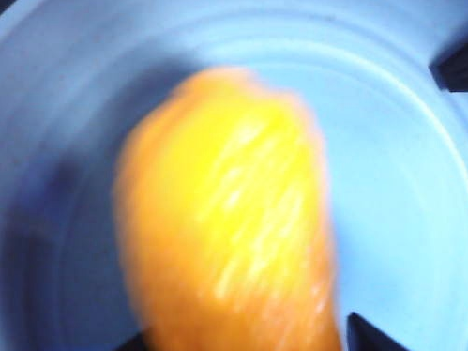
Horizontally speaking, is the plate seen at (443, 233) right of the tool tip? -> Yes
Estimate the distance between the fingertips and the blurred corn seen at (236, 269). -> 34 millimeters
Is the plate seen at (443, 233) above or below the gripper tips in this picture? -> Above
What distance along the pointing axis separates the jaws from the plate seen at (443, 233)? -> 49 millimeters
